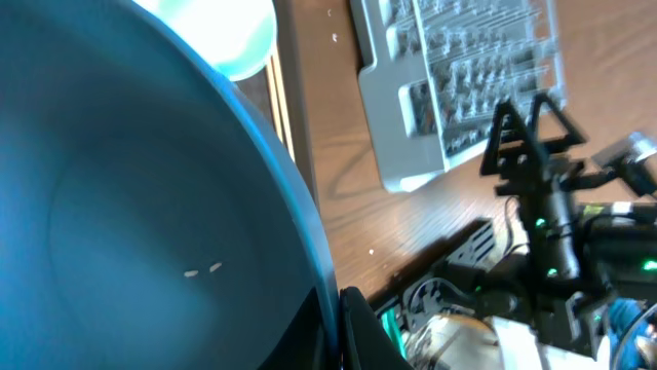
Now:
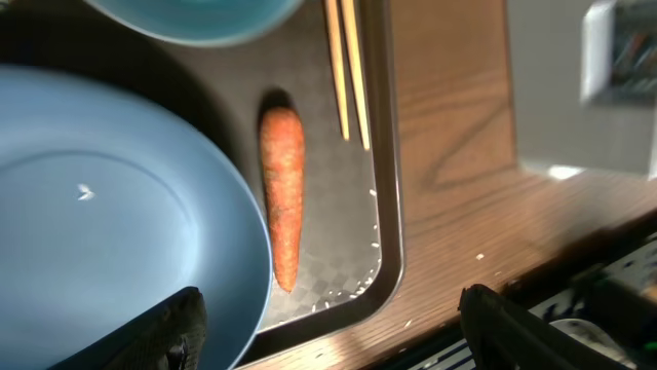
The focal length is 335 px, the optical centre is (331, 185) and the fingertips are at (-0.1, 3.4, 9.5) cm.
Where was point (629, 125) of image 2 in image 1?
[428, 146]
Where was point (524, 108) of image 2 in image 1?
[379, 146]
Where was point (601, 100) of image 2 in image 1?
[414, 135]
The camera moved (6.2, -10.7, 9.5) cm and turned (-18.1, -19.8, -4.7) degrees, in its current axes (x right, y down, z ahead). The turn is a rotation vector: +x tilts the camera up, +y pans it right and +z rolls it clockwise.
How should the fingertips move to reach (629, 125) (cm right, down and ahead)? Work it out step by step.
In image 1: (428, 146)
Lens distortion: small
With the camera's turn undone = (428, 146) rotated by (18.1, 19.8, 4.7) degrees = (603, 26)
Shift in y = 26 - 125 = -99 px
Pixels from centre = 26 - 185 = -159 px
Depth = (focal length * move down - pixels from centre * move ahead) / shift = (335 * (-10.7) - (-159) * 9.5) / (-99) = (-3584.5 - (-1510.5)) / (-99) = -2074 / (-99) = 20.9 cm
Right of the camera ≈ 18.9 cm
Down from the camera ≈ -3.8 cm
Offset = (right, down, depth) - fingertips = (18.9, -3.8, 20.9) - (-0.1, 3.4, 9.5) = (19.0, -7.2, 11.4) cm
Would the fingertips close on that exact spot? no
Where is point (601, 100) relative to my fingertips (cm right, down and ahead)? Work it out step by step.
In image 1: (414, 135)
Lens distortion: small
With the camera's turn undone = (414, 135) rotated by (18.1, 19.8, 4.7) degrees = (585, 10)
Shift in y = 10 - 100 = -90 px
Pixels from centre = 10 - 185 = -175 px
Depth = (focal length * move down - pixels from centre * move ahead) / shift = (335 * (-10.7) - (-175) * 9.5) / (-90) = (-3584.5 - (-1662.5)) / (-90) = -1922 / (-90) = 21.4 cm
Right of the camera ≈ 17.5 cm
Down from the camera ≈ -5.5 cm
Offset = (right, down, depth) - fingertips = (17.5, -5.5, 21.4) - (-0.1, 3.4, 9.5) = (17.6, -8.9, 11.9) cm
Would the fingertips close on that exact spot? no
